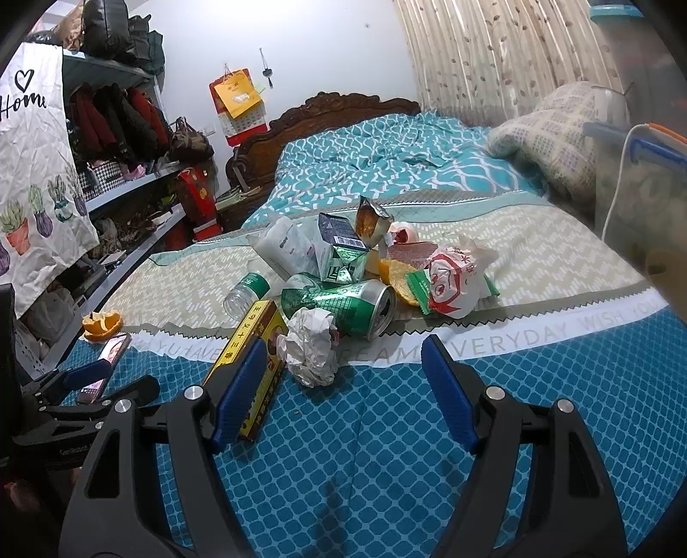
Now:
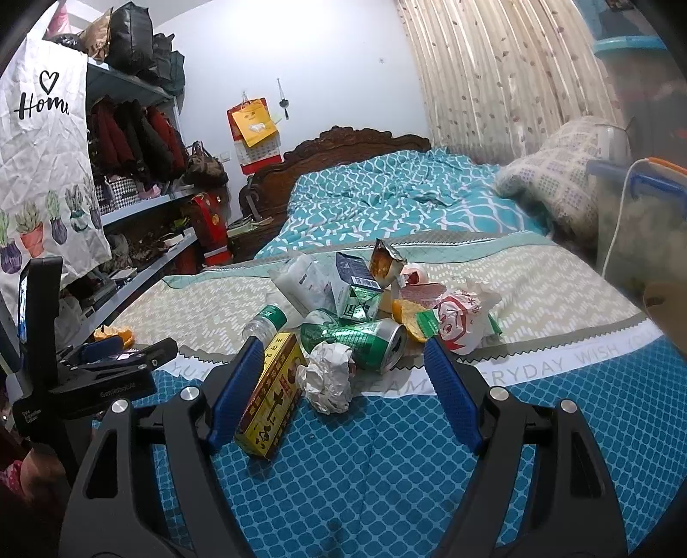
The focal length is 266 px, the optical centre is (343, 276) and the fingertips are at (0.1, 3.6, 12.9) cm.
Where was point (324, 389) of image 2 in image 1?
[306, 360]
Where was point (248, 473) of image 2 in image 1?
[232, 455]
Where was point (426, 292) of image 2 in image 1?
[416, 251]
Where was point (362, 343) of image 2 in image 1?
[346, 307]
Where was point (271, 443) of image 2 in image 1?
[253, 421]
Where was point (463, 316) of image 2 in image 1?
[456, 275]
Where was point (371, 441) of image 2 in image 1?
[359, 416]
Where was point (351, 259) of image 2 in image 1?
[335, 219]
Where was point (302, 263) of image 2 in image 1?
[283, 226]
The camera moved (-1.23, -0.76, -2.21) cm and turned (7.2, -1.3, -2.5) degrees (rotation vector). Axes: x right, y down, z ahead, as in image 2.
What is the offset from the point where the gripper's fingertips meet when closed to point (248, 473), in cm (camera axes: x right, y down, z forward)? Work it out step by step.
Match in image 1: (232, 455)
Lens distortion: too large to triangulate
Depth: about 17.3 cm
Right of the camera: about -8.3 cm
Down from the camera: about 17.2 cm
From the fingertips = (right, down, depth) - fingertips = (-8.3, 17.2, 17.3) - (0.1, 3.6, 12.9) = (-8.4, 13.6, 4.4) cm
Between the fingers? no
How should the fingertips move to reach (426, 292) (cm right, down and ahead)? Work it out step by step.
Match in image 1: (416, 251)
Lens distortion: small
Without the rotation = (416, 251) rotated by (-7.2, 1.3, 2.5) degrees = (423, 288)
Shift in y = 288 - 292 = -4 px, too small to triangulate
Depth: about 33.7 cm
Right of the camera: about 11.0 cm
Down from the camera: about 2.2 cm
From the fingertips = (right, down, depth) - fingertips = (11.0, 2.2, 33.7) - (0.1, 3.6, 12.9) = (10.9, -1.4, 20.8) cm
Between the fingers? no
